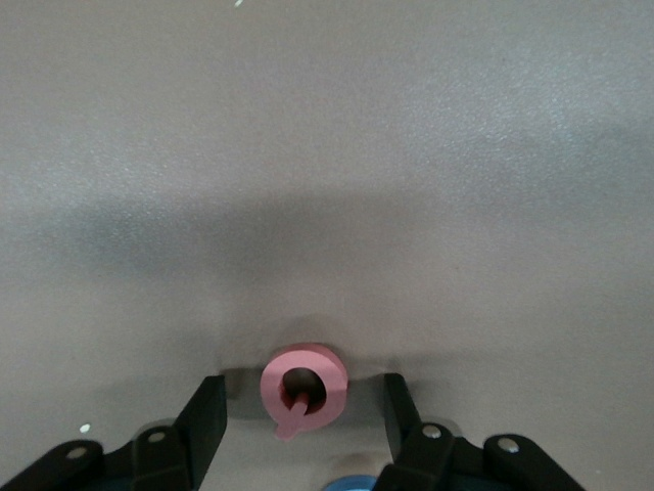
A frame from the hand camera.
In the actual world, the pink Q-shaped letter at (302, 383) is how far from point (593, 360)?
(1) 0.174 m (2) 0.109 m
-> 2
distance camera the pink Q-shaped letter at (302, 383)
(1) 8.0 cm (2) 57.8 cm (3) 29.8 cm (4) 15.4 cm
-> 4
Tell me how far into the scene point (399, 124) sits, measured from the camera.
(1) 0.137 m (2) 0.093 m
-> 1
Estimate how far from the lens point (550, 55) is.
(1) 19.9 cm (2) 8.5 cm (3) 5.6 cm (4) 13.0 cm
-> 4
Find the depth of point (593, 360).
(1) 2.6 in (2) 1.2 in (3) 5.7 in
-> 3
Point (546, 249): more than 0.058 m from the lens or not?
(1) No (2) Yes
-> 2
